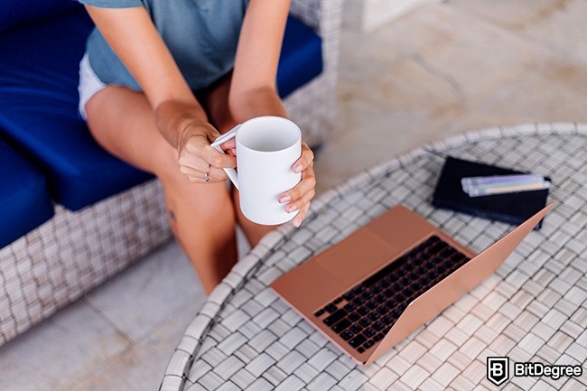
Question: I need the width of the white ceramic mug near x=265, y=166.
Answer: 0.07 m

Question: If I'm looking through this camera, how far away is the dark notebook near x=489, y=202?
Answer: 1.44 m

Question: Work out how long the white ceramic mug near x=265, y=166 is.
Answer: 0.12 m

